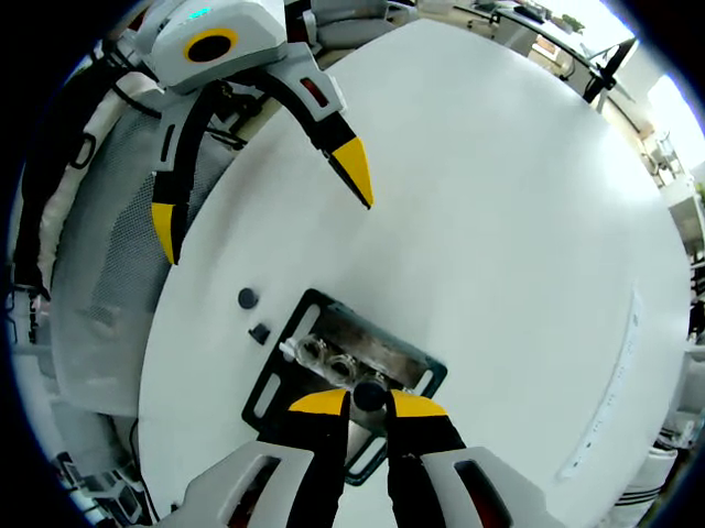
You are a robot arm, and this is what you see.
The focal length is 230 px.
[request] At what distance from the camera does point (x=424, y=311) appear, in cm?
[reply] ~19.1 cm.
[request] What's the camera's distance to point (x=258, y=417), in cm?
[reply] ~18.2 cm.
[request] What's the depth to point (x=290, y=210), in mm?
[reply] ~211 mm.
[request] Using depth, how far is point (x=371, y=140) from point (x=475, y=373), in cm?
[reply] ~25.1 cm.
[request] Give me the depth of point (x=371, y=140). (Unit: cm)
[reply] ~21.6 cm.
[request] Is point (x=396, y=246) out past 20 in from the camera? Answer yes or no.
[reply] No.
